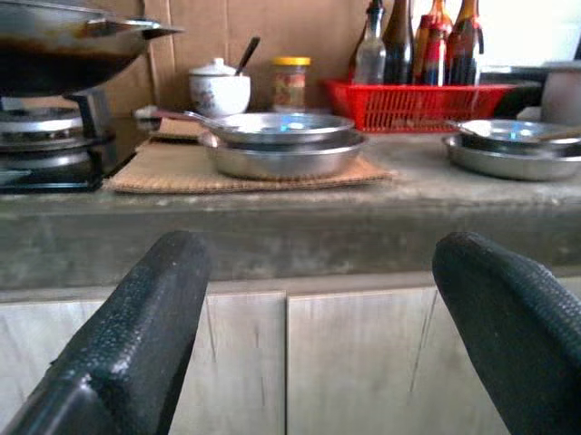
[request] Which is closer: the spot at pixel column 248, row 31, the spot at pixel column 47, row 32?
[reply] The spot at pixel column 47, row 32.
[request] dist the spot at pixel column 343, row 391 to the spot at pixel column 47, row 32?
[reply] 50.9 centimeters.
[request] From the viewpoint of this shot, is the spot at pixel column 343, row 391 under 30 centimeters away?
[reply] No.
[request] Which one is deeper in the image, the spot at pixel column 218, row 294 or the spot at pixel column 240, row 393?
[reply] The spot at pixel column 240, row 393.
